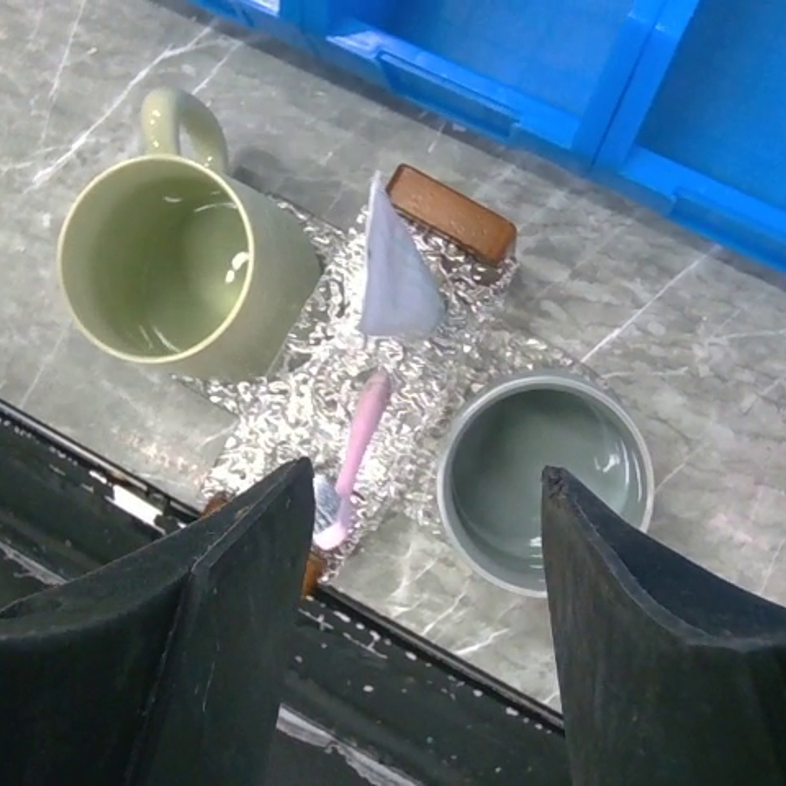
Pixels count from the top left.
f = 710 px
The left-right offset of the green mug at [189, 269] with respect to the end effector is 13.9 centimeters to the left.
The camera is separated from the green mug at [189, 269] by 39.0 centimeters.
